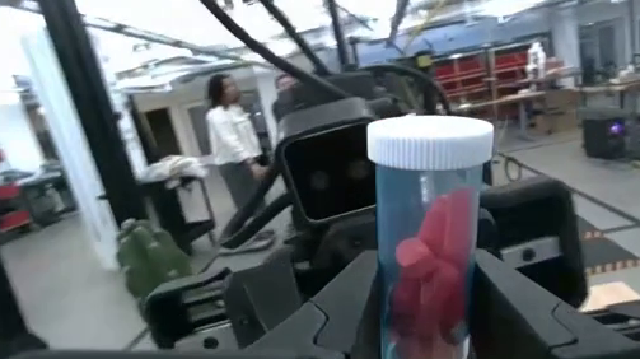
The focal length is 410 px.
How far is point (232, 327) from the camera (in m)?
0.180
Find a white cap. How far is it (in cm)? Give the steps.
Position in the image: (424, 143)
Edge pixels: (368, 143), (493, 143)
Apparent size = 493 − 368 = 125 px
Real size ≈ 2.5 cm
Distance from the camera = focal length × real size / apparent size = 410 × 2.5 / 125 = 8.2 cm
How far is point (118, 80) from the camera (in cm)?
450.3
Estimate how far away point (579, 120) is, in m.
5.430
